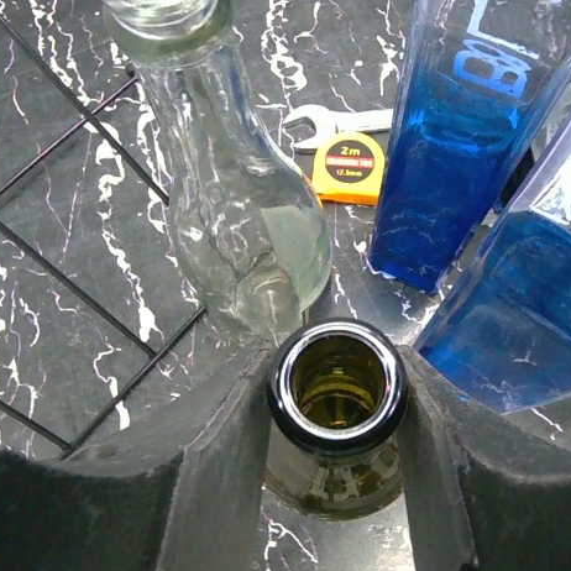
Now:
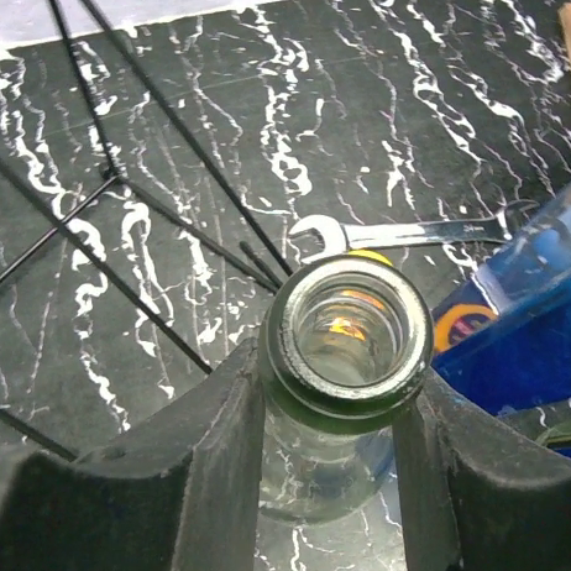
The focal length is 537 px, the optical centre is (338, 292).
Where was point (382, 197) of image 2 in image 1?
[374, 87]
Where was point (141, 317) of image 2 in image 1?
[153, 200]
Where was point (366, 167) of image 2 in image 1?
[360, 61]
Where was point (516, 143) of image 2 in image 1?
hidden
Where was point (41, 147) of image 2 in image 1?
[70, 64]
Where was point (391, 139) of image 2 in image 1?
[385, 33]
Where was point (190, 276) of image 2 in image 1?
hidden
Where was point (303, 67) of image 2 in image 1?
out of view
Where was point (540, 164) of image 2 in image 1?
hidden
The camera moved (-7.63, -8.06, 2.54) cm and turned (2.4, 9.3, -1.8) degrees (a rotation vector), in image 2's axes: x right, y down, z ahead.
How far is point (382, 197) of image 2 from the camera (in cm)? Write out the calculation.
Match in image 1: (374, 87)
Lens distortion: small
Without the rotation = (374, 87) rotated by (-2.4, -9.3, 1.8) degrees = (293, 112)
Shift in x = 293 − 382 = -89 px
Pixels from centre = 293 − 338 = -45 px
Depth = (focal length × move right − pixels from centre × move ahead) ÷ shift = (537 × (-7.63) − (-45) × 2.54) ÷ (-89) = (-4097.31 − (-114.3)) ÷ (-89) = -3983.01 ÷ (-89) = 44.8 cm
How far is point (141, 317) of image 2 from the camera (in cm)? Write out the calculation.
Match in image 1: (153, 200)
Lens distortion: small
Without the rotation = (153, 200) rotated by (-2.4, -9.3, 1.8) degrees = (53, 210)
Shift in y = 210 − 317 = -107 px
Pixels from centre = 210 − 292 = -82 px
Depth = (focal length × move down − pixels from centre × move ahead) ÷ shift = (537 × (-8.06) − (-82) × 2.54) ÷ (-107) = (-4328.22 − (-208.28)) ÷ (-107) = -4119.94 ÷ (-107) = 38.5 cm
